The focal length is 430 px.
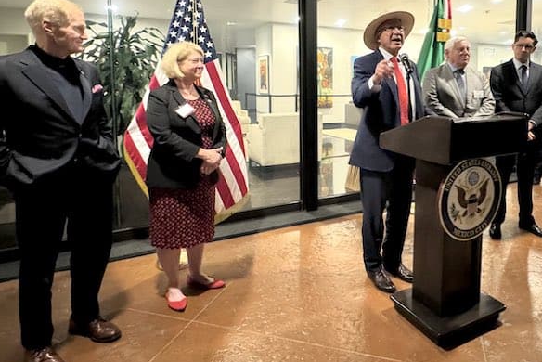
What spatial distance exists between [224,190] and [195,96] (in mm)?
828

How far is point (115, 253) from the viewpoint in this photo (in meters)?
3.19

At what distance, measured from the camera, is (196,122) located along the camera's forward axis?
2238 millimetres

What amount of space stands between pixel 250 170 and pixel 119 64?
1.94m

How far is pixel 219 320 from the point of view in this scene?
226cm

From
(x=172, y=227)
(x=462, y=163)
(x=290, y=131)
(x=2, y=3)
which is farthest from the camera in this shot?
(x=290, y=131)

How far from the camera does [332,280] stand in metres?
2.68

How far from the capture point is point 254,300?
97.3 inches

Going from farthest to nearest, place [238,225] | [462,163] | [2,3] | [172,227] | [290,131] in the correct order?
[290,131] → [238,225] → [2,3] → [172,227] → [462,163]

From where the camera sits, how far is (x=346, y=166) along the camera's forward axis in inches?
185

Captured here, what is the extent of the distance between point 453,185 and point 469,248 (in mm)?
379

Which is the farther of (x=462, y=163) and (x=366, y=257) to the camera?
(x=366, y=257)

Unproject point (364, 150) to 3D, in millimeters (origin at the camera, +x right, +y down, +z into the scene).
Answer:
(528, -172, 2401)

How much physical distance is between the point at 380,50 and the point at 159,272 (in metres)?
1.97

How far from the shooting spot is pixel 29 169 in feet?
5.49

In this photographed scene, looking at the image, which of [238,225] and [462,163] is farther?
[238,225]

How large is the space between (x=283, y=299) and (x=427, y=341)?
0.81 meters

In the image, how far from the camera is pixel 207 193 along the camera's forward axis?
241 cm

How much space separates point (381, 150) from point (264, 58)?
2.02 m

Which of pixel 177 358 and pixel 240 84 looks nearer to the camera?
pixel 177 358

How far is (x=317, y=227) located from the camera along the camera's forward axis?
12.2ft

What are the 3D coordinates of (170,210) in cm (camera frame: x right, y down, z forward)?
(-53, 15, 229)

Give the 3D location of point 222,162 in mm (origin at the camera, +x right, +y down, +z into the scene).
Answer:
(-321, -123, 2875)
